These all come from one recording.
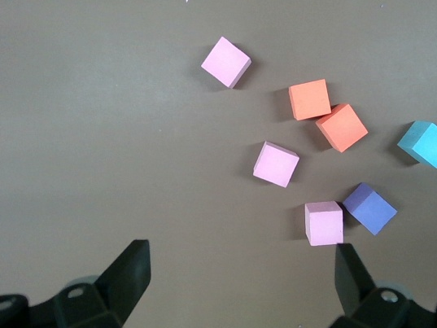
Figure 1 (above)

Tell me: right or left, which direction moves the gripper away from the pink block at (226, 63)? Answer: Right.
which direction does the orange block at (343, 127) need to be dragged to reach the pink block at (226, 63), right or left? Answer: Left.
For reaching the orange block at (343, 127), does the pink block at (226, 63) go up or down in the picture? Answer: Down.
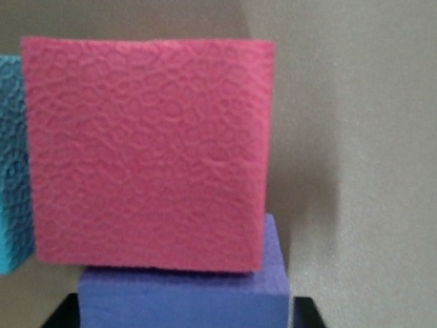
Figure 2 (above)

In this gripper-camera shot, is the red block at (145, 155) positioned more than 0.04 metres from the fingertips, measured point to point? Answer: Yes.
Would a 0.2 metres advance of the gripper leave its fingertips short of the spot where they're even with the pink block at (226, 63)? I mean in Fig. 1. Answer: Yes.
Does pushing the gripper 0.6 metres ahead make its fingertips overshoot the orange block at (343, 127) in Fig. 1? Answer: Yes.
